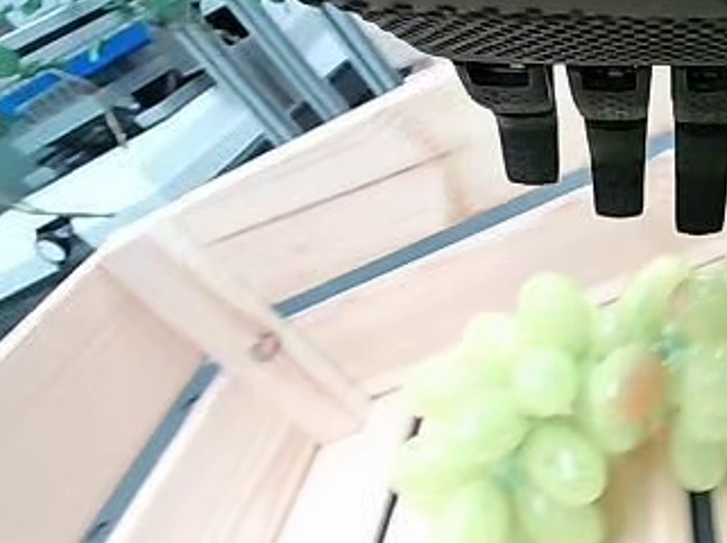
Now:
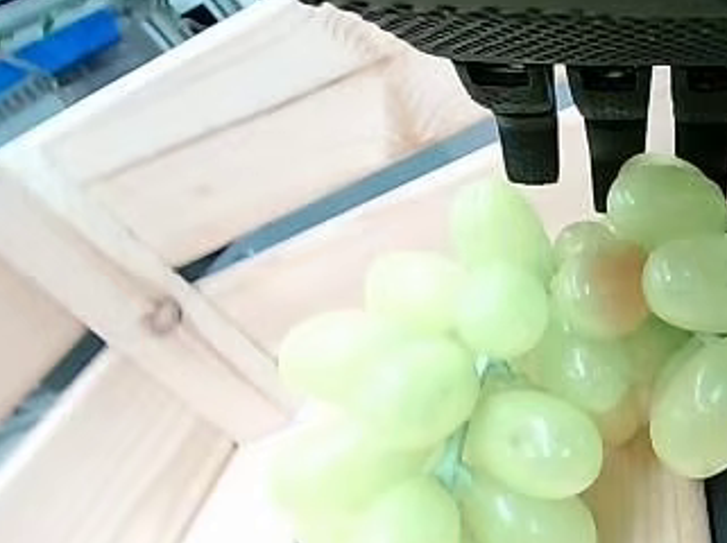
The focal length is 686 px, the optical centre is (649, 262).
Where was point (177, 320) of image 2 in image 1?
[276, 349]
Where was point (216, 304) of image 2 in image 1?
[304, 334]
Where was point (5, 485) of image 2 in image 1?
[161, 481]
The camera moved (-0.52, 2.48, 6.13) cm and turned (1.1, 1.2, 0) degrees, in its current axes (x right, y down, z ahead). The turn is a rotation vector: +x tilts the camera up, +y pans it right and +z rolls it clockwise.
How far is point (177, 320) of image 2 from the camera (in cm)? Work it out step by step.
Match in image 1: (276, 349)
Lens distortion: small
Corrected for the turn = (276, 349) rotated by (-1.1, -1.2, 0) degrees = (256, 364)
Disparity in x = 256 - 177 = 79 px
Pixels from centre = 256 - 649 = -393 px
Depth = (focal length * move right - pixels from centre * move ahead) / disparity = (686 * (-0.52) - (-393) * 6.13) / 79 = (-356.72 - (-2409.09)) / 79 = 2052.37 / 79 = 26.0 cm
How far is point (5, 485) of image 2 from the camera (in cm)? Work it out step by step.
Match in image 1: (161, 481)
Lens distortion: small
Corrected for the turn = (161, 481) rotated by (-1.1, -1.2, 0) degrees = (136, 499)
Disparity in x = 136 - 5 = 131 px
Pixels from centre = 136 - 649 = -513 px
Depth = (focal length * move right - pixels from centre * move ahead) / disparity = (686 * (-0.52) - (-513) * 6.13) / 131 = (-356.72 - (-3144.69)) / 131 = 2787.97 / 131 = 21.3 cm
